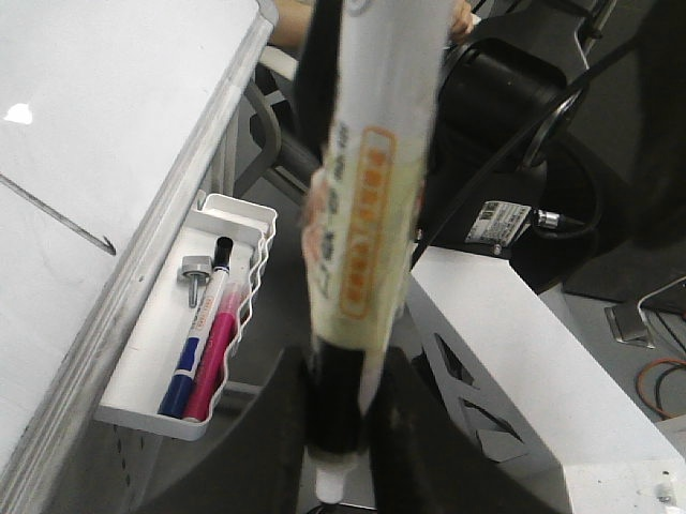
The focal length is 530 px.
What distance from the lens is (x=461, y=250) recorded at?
471 millimetres

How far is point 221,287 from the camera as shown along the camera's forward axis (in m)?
0.466

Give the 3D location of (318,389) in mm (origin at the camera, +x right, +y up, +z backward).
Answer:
(-5, -29, -99)

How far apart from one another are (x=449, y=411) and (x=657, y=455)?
0.578 ft

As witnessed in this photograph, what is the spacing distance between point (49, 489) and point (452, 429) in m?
0.171

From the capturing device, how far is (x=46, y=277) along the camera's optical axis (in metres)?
0.219

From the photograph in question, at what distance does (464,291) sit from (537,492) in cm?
18.5

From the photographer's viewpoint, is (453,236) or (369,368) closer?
(369,368)

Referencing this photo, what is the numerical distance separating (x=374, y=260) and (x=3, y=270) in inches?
7.16

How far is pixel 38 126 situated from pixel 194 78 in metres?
0.143

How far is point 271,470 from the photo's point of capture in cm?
6.9

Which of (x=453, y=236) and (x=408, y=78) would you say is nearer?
(x=408, y=78)

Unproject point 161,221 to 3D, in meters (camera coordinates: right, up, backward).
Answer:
(-0.099, 0.008, -0.286)

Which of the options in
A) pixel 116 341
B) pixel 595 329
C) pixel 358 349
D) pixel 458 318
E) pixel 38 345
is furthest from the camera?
pixel 595 329

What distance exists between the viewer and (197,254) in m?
0.489

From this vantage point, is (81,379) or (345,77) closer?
(345,77)

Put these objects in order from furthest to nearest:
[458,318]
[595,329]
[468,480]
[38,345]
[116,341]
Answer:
[595,329]
[458,318]
[116,341]
[38,345]
[468,480]

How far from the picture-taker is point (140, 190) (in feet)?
0.934

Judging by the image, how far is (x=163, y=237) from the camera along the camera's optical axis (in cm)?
28.1

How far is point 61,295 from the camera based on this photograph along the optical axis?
0.731ft

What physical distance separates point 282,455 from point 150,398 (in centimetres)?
35.8

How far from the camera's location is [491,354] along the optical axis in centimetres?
44.4

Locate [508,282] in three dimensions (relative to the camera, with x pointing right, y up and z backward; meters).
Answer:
(0.147, -0.041, -0.471)
